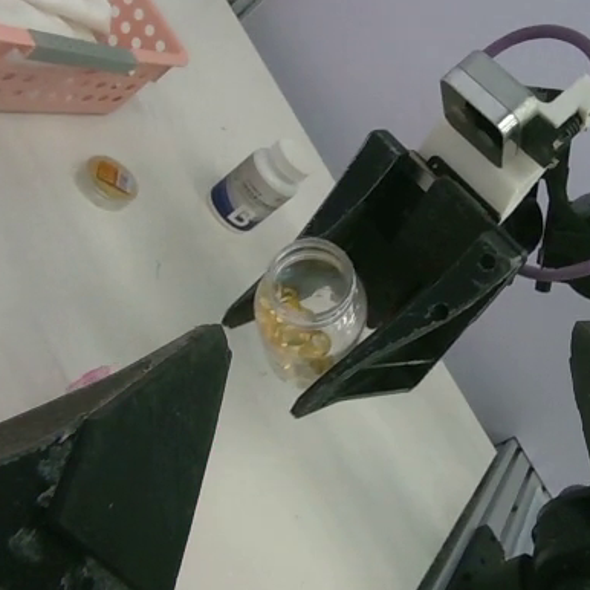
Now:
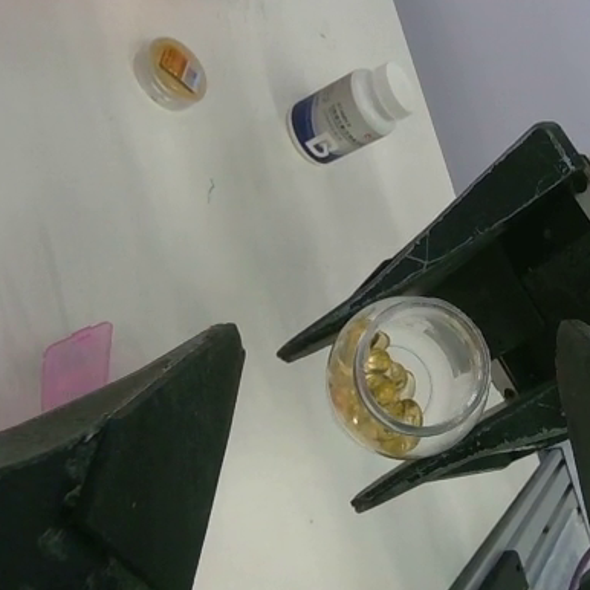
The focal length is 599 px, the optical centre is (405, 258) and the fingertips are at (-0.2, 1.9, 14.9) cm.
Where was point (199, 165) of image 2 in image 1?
[144, 250]
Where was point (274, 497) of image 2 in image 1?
[259, 498]
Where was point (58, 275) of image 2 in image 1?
[53, 348]
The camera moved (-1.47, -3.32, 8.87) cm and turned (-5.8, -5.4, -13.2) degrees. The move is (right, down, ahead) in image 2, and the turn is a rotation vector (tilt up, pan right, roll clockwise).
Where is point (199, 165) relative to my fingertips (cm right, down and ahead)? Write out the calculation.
Same point in image 1: (144, 250)
Lens distortion: small
With the camera's turn undone = (144, 250) rotated by (5.8, 5.4, 13.2) degrees = (221, 139)
Parallax in y = 139 − 165 = -26 px
Pixels from centre = 139 − 258 = -119 px
Depth = (focal length × move down − pixels from centre × move ahead) ÷ parallax = (599 × (-3.32) − (-119) × 8.87) ÷ (-26) = (-1988.68 − (-1055.53)) ÷ (-26) = -933.15 ÷ (-26) = 35.9 cm
Right of the camera = (x − centre x) × depth ÷ focal length = (199 − 405) × 35.9 ÷ 599 = -12.3 cm
Down from the camera = (y − centre y) × depth ÷ focal length = (165 − 258) × 35.9 ÷ 599 = -5.6 cm
Offset = (right, down, depth) − fingertips = (-12.3, -5.6, 35.9) − (-0.2, 1.9, 14.9) = (-12.1, -7.5, 21.0) cm
Between the fingers? no
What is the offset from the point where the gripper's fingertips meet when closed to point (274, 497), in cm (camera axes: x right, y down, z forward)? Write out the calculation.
Same point in image 1: (259, 498)
Lens distortion: small
With the camera's turn undone = (259, 498) rotated by (5.8, 5.4, 13.2) degrees = (280, 396)
Parallax in y = 396 − 497 = -101 px
Pixels from centre = 396 − 258 = 138 px
Depth = (focal length × move down − pixels from centre × move ahead) ÷ parallax = (599 × (-3.32) − 138 × 8.87) ÷ (-101) = (-1988.68 − 1224.06) ÷ (-101) = -3212.74 ÷ (-101) = 31.8 cm
Right of the camera = (x − centre x) × depth ÷ focal length = (274 − 405) × 31.8 ÷ 599 = -7.0 cm
Down from the camera = (y − centre y) × depth ÷ focal length = (497 − 258) × 31.8 ÷ 599 = 12.7 cm
Offset = (right, down, depth) − fingertips = (-7.0, 12.7, 31.8) − (-0.2, 1.9, 14.9) = (-6.8, 10.8, 16.9) cm
Between the fingers? no
